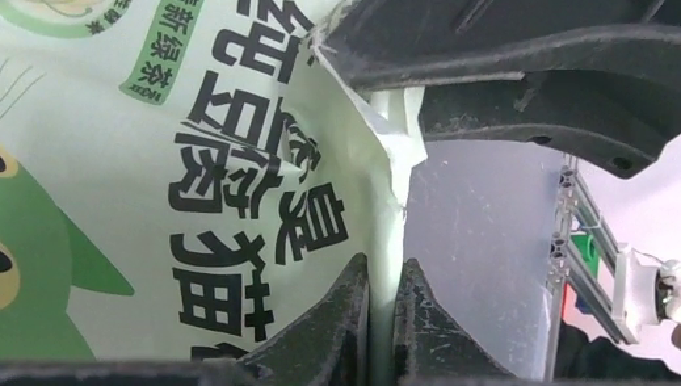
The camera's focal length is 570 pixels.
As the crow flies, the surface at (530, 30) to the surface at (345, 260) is 8 cm.
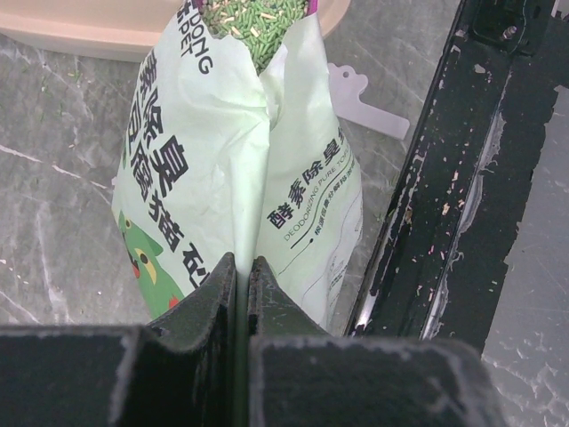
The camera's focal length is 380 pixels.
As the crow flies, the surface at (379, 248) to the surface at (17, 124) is 37 cm.
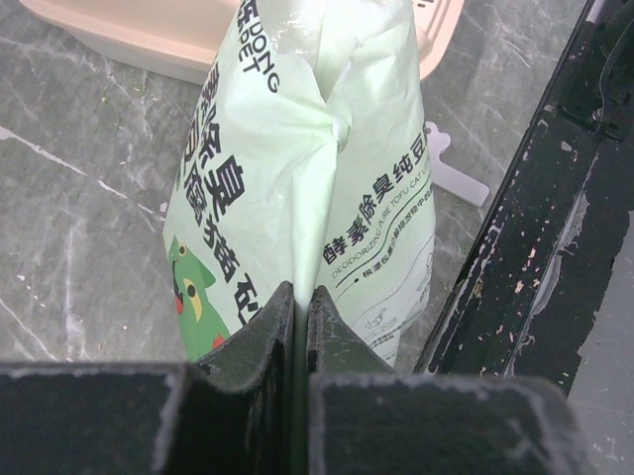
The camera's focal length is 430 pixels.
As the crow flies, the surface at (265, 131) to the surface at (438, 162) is 26 cm.
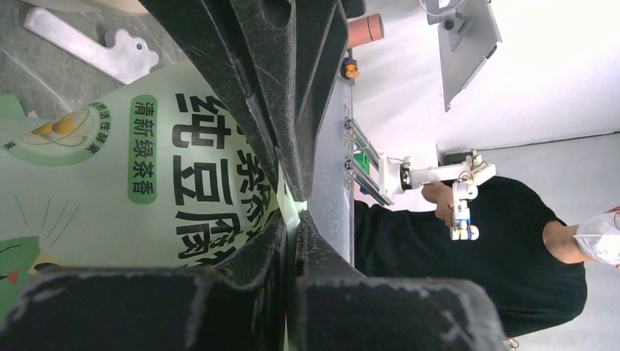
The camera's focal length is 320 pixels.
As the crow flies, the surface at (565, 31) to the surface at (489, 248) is 92 cm.
